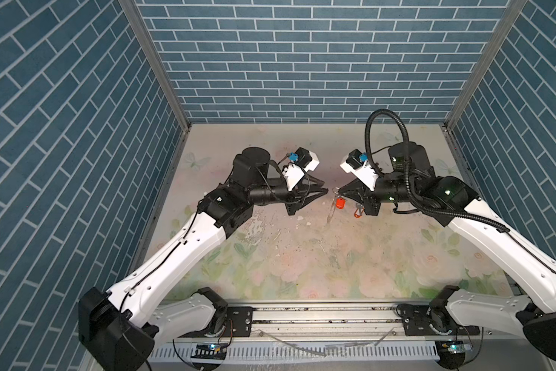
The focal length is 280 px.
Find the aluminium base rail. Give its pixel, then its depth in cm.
(328, 320), 76.6 cm
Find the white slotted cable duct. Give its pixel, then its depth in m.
(235, 353), 0.713 m
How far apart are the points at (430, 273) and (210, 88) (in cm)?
102.3
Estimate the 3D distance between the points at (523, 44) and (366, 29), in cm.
47.9
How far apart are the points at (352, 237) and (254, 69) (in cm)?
70.7
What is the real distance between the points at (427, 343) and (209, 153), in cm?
95.3
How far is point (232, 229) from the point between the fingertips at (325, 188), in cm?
23.9
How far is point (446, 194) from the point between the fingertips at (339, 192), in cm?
26.1
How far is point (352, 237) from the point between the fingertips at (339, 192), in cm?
29.2
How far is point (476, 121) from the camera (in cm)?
108.8
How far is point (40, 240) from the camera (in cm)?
58.7
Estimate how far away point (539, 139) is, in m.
0.79
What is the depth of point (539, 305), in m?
0.42
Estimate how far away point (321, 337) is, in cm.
73.5
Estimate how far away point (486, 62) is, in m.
1.02
